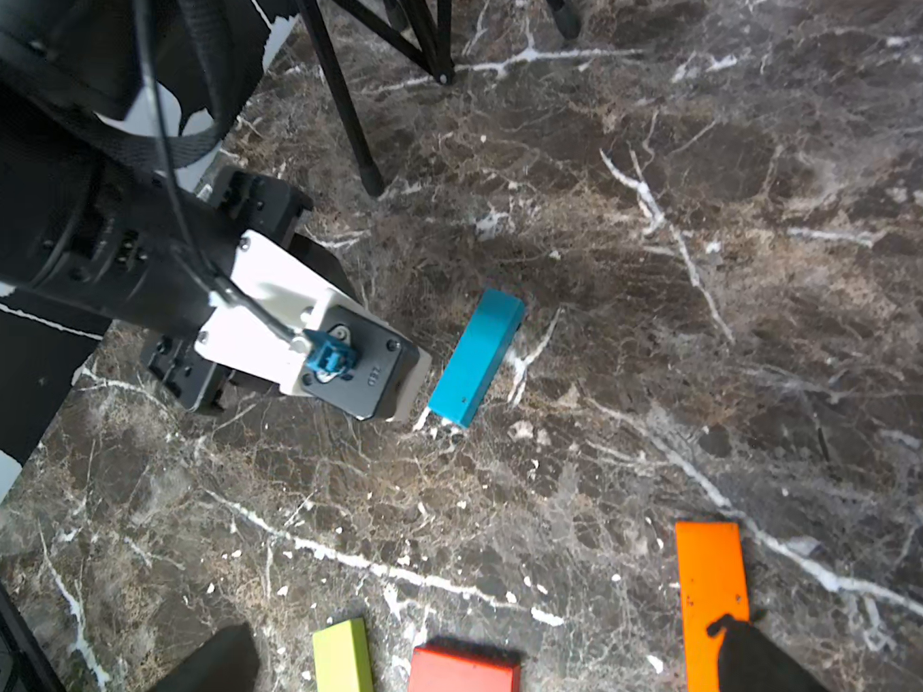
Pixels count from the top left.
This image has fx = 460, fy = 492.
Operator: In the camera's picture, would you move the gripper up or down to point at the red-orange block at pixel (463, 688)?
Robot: Down
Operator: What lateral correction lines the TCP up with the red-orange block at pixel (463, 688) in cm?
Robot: Left 0.8cm
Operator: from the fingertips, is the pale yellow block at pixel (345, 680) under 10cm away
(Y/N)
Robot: N
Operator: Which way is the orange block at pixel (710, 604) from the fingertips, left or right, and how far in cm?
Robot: Right 11.0cm
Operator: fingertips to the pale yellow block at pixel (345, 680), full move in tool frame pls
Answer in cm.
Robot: Left 8.0cm / down 18.0cm / forward 10.8cm
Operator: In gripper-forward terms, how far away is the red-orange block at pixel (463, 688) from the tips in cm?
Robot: 9.1cm
